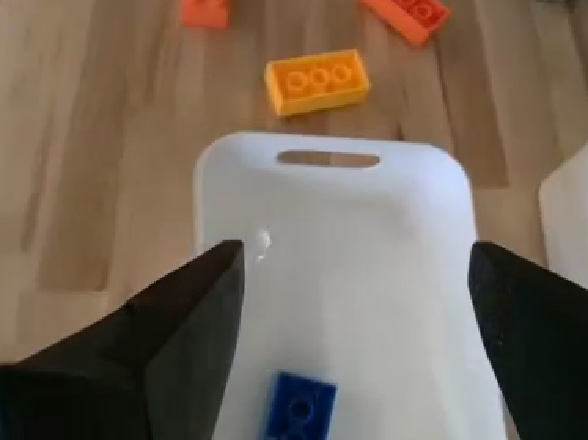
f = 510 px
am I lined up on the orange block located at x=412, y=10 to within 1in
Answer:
nope
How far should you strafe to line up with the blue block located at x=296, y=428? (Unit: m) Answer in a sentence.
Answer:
The lateral offset of the blue block located at x=296, y=428 from the gripper fingertips is 0.022m to the left.
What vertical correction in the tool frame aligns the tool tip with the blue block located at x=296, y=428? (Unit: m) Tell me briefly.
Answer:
The gripper should go 0.150m down.
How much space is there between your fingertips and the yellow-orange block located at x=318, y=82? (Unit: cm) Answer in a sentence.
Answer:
The straight-line distance between the gripper tips and the yellow-orange block located at x=318, y=82 is 25.0cm.
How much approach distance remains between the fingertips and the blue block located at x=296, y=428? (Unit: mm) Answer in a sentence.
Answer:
The blue block located at x=296, y=428 lies ahead of the gripper tips, along the gripper axis, by 101mm.
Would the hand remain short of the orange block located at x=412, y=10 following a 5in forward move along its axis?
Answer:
yep
